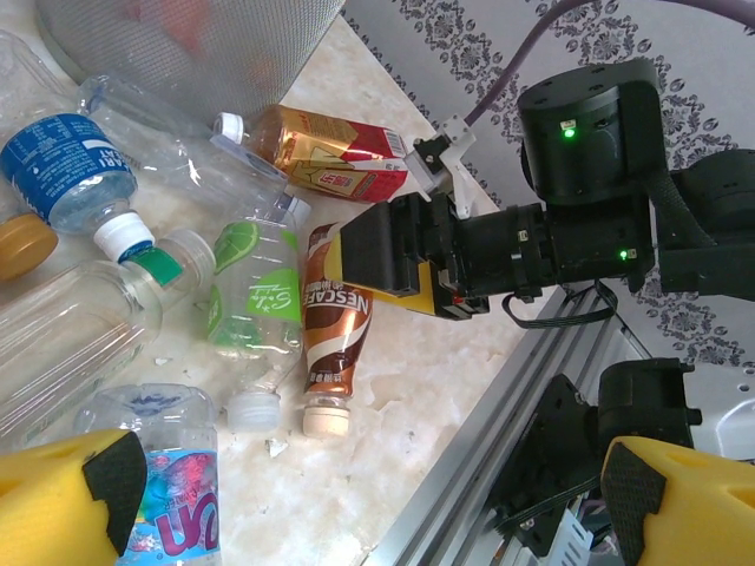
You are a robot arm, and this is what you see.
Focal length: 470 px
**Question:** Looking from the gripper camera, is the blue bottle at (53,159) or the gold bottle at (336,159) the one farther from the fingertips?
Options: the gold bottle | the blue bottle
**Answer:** the gold bottle

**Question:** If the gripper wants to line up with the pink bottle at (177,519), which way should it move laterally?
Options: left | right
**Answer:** left

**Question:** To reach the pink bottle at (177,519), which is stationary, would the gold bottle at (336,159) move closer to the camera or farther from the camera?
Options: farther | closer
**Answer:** closer

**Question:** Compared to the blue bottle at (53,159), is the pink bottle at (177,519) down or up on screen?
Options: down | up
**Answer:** down

